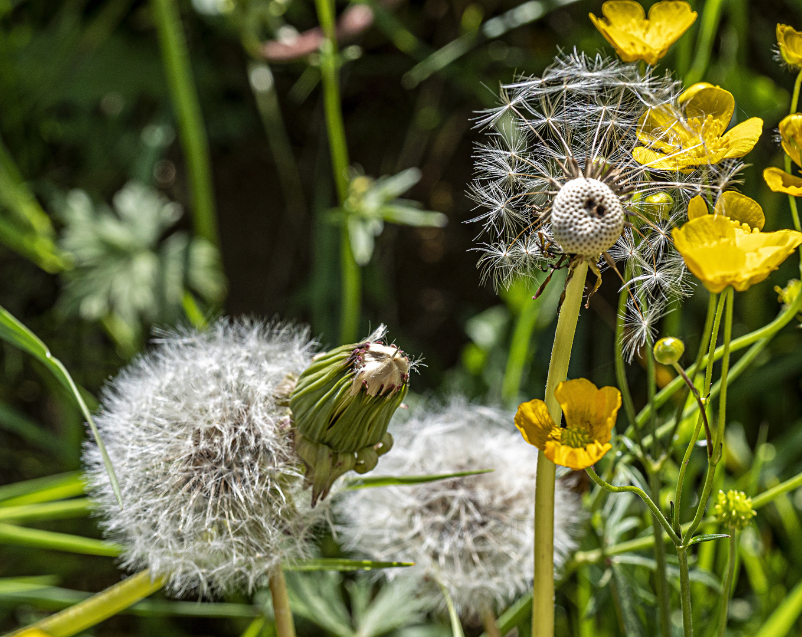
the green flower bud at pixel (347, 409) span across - 0.7 inches.
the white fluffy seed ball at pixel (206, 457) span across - 2.0 inches.
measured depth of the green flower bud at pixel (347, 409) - 7.1 inches.
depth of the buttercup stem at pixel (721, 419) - 6.4 inches.
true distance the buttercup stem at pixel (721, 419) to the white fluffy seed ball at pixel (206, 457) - 3.5 inches.
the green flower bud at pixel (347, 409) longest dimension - 1.3 inches.
